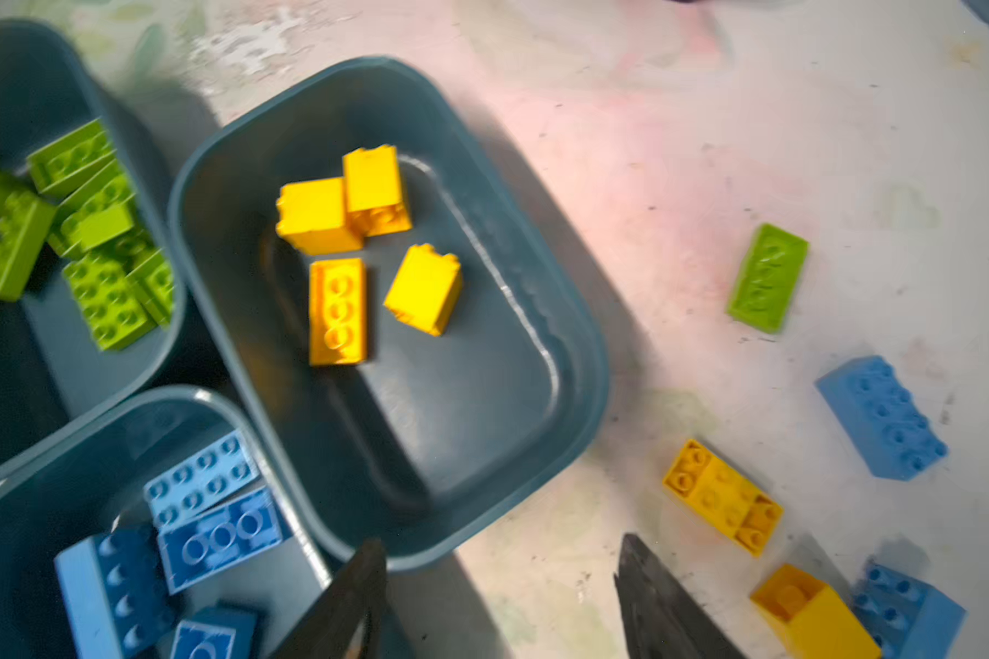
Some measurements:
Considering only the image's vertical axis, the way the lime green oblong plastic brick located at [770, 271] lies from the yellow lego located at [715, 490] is up.
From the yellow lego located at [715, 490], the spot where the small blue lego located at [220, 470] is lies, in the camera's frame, 297 mm to the left, 7 mm up and 11 mm forward.
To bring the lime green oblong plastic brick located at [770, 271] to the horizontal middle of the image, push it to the left.
